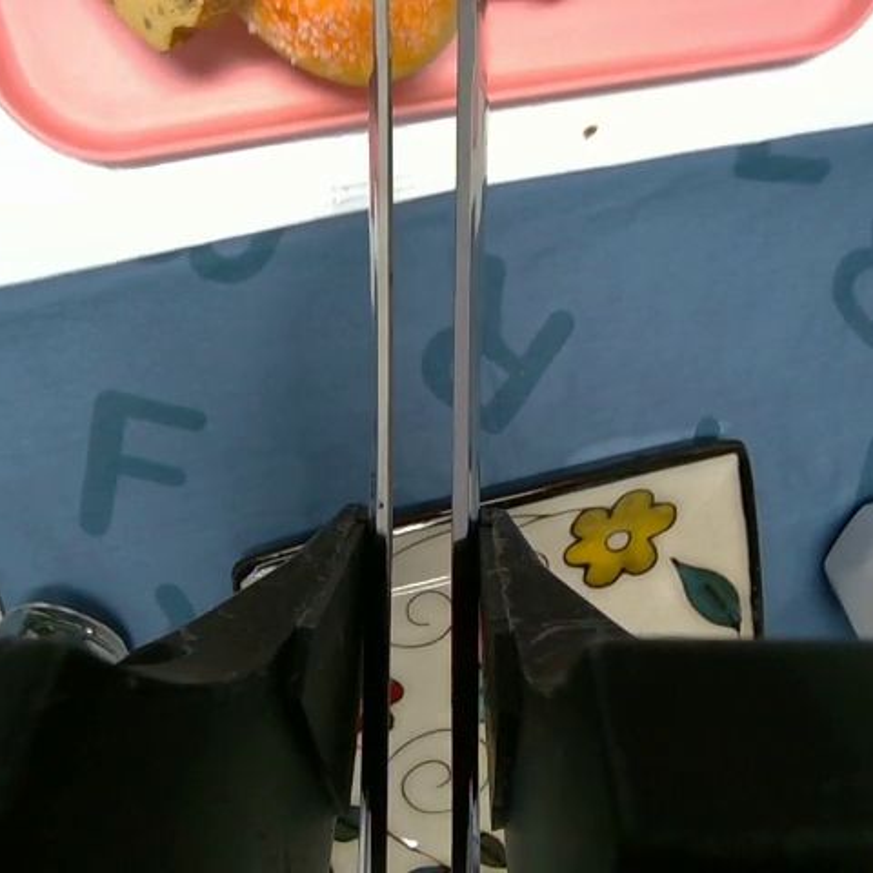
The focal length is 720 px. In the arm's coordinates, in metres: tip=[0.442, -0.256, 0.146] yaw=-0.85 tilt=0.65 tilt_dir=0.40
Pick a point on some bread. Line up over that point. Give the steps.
Bread: at (164, 31)
Going straight down, the gripper lands at: (362, 399)
Gap right in the picture ≈ -0.054 m
Gap up in the picture ≈ 0.113 m
Picture right, in the arm's axes = (cos(yaw), sin(yaw)) = (cos(-0.85), sin(-0.85)) = (0.660, -0.751)
Picture up, in the arm's axes = (-sin(yaw), cos(yaw)) = (0.751, 0.660)
Move = gap right · picture right + gap up · picture up = -0.054 · (0.660, -0.751) + 0.113 · (0.751, 0.660) = (0.049, 0.115) m
New position = tip + move = (0.442, -0.256) + (0.049, 0.115) = (0.491, -0.141) m
Length of the move = √(0.049² + 0.115²) = 0.125 m
Lined up to begin with (within 0.02 m)? 0.125 ≥ 0.02, so no
